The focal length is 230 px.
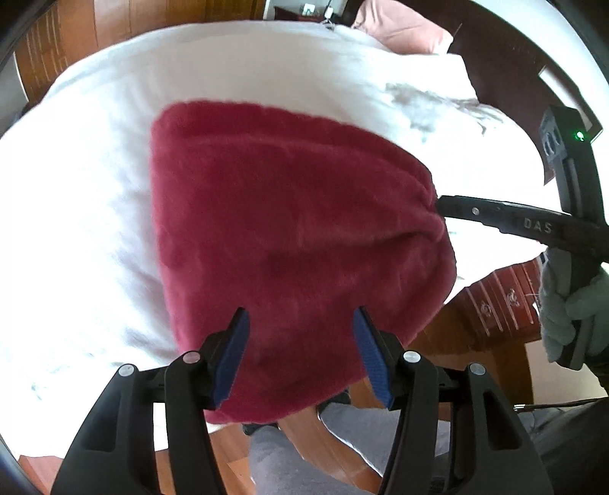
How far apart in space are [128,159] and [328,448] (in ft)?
3.28

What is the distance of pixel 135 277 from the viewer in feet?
0.64

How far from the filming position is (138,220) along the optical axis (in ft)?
0.71

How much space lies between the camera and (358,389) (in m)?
0.69

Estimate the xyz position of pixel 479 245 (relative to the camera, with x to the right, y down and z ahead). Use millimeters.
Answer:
(335, -13, 355)

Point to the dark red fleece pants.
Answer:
(297, 243)

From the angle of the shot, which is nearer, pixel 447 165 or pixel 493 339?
pixel 447 165

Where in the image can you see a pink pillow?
(400, 27)

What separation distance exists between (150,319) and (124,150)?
0.757ft

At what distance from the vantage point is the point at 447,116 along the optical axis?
414mm

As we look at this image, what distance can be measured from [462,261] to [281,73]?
0.47 meters

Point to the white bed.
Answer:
(95, 190)

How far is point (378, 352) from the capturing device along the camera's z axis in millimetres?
82

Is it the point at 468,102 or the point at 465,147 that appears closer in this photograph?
the point at 465,147

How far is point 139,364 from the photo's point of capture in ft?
0.56

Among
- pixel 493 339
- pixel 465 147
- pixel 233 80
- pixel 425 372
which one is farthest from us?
pixel 493 339

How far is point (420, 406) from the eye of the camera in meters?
0.05

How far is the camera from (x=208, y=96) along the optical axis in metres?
0.28

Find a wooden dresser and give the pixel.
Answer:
(506, 300)

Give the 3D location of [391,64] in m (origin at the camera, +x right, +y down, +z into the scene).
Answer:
(0.272, -0.582, 0.519)

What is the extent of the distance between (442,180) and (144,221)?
469 mm
